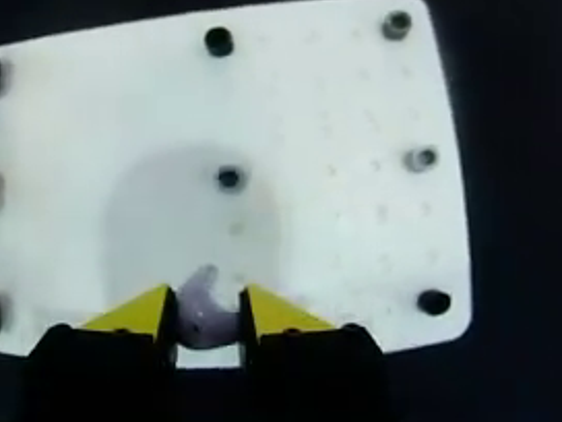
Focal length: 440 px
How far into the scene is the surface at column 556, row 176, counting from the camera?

18.4cm

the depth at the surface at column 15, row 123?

17.8cm

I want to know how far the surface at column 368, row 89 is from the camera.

17.9cm

